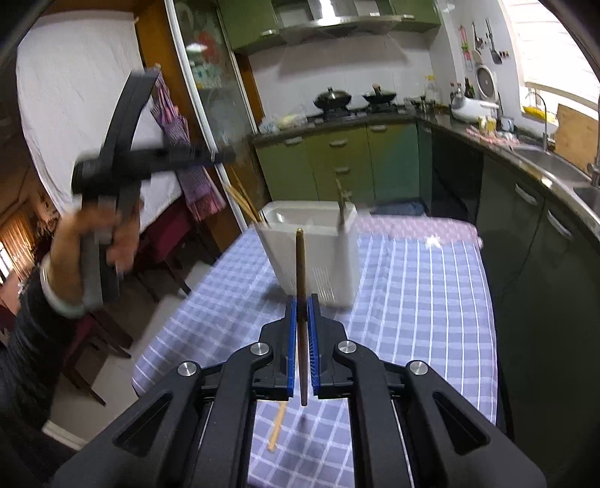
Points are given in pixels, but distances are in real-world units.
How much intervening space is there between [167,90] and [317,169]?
1.249m

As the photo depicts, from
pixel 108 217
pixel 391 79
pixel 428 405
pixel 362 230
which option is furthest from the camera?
pixel 391 79

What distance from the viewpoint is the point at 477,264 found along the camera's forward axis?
347mm

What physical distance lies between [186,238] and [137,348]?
3.008 feet

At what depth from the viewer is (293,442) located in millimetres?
211

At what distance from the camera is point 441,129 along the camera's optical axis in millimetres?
1005

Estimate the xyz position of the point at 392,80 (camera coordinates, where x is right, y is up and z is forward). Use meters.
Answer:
(0.877, 1.555, 1.595)

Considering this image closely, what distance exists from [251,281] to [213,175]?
1048mm

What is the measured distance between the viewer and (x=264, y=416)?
0.813ft

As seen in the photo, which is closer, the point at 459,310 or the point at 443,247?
the point at 459,310

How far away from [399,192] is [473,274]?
1624mm

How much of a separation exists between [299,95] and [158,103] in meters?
1.315

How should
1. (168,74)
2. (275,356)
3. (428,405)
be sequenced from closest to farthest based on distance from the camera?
(428,405) < (275,356) < (168,74)

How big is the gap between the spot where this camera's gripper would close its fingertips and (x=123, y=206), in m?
0.178

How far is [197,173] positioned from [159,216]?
364 millimetres

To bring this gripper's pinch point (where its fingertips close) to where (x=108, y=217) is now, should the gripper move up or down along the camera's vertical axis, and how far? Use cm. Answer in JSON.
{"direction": "up", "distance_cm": 6.3}

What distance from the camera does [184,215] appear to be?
146.7 cm

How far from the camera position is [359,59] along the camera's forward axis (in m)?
1.527

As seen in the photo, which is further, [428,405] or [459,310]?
[459,310]

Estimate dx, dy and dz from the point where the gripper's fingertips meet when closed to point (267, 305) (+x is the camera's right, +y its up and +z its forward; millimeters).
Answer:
(-56, -69, 286)

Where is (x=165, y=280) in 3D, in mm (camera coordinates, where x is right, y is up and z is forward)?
(-1192, -291, 1825)

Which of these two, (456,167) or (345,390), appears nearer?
(345,390)

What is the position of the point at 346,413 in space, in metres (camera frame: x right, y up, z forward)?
(0.061, -0.206, 0.230)

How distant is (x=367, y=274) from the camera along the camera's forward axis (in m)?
0.413

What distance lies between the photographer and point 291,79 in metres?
1.731

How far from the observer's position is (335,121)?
1.526 meters

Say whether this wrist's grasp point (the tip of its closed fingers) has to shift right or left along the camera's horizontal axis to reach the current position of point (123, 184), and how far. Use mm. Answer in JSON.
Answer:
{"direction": "left", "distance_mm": 144}
